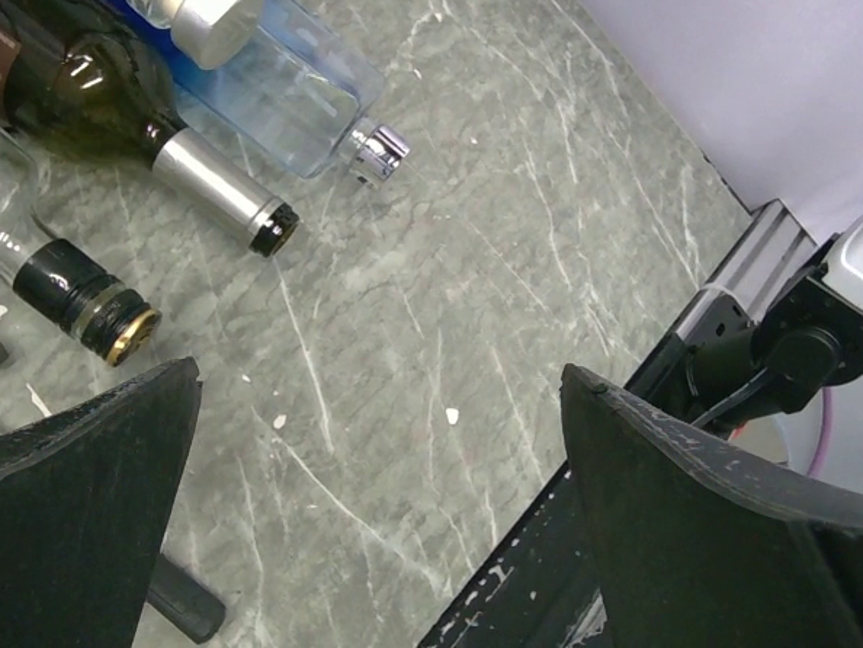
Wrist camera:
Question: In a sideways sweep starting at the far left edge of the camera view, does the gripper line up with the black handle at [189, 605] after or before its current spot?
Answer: Before.

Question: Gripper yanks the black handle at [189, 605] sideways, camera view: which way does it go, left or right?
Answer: Right.

